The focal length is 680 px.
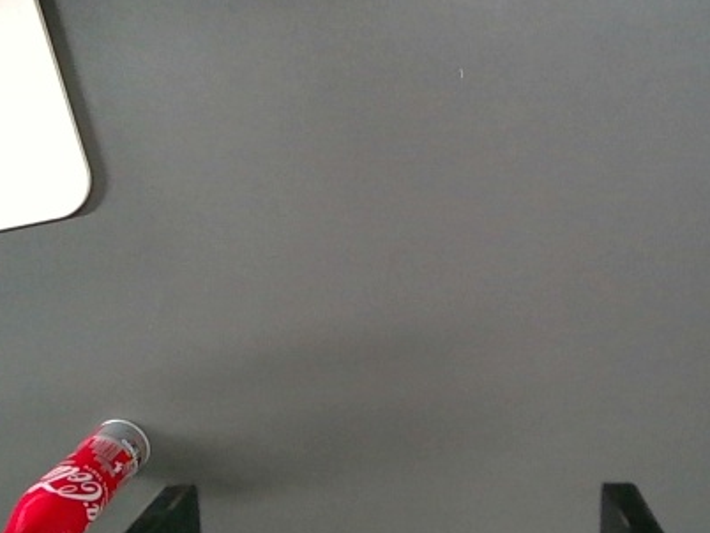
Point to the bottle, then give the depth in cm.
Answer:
(57,507), 52.6 cm

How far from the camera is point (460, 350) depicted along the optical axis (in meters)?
0.577

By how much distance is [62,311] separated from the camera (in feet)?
2.017

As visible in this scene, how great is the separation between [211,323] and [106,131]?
0.584 feet

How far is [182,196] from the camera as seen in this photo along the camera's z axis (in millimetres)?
577

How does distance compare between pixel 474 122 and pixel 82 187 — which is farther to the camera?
pixel 82 187

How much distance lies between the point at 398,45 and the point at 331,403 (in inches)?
12.08

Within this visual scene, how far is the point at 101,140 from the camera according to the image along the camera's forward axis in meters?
0.575

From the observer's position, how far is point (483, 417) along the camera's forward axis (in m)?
0.589

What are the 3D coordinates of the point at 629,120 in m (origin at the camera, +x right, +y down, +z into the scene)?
(0.218, -0.116, 0.517)

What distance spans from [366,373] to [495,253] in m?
0.152

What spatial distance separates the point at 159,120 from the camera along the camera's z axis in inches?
22.26

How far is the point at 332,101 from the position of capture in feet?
1.784

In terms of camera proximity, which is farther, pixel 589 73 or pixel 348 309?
pixel 348 309

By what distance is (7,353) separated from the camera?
2.067 feet

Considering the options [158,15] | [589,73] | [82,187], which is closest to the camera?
[589,73]

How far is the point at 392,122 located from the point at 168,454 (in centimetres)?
35.8

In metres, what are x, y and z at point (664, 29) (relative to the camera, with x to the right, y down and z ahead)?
(0.239, -0.184, 0.498)
